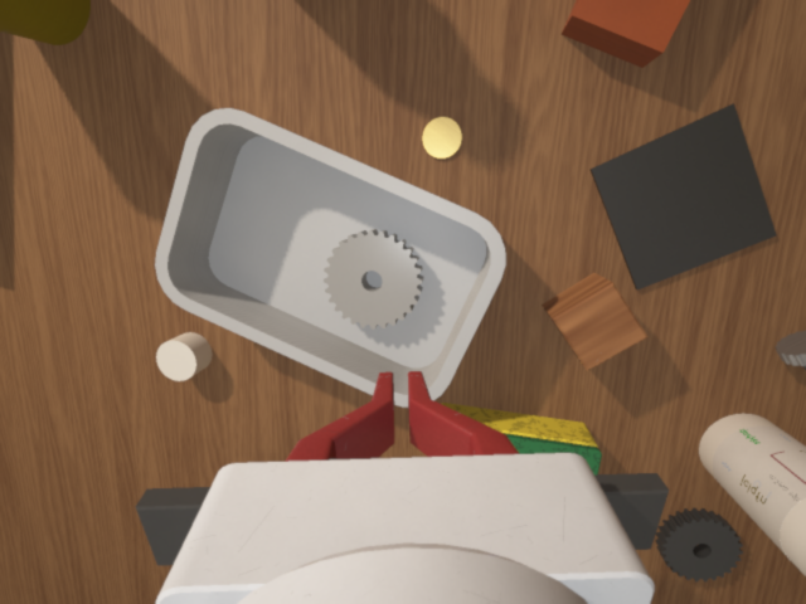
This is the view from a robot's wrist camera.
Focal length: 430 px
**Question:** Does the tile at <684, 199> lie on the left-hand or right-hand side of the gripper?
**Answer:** My answer: right.

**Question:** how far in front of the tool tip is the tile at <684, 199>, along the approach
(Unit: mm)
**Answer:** Around 111 mm to go.

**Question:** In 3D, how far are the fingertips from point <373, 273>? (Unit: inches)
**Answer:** Something like 5.1 in.

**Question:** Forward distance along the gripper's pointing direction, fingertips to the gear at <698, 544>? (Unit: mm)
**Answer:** Close to 59 mm.

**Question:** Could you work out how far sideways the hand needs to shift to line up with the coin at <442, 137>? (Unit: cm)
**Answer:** About 2.6 cm right.

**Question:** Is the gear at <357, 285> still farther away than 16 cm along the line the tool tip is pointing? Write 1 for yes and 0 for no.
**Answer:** 0

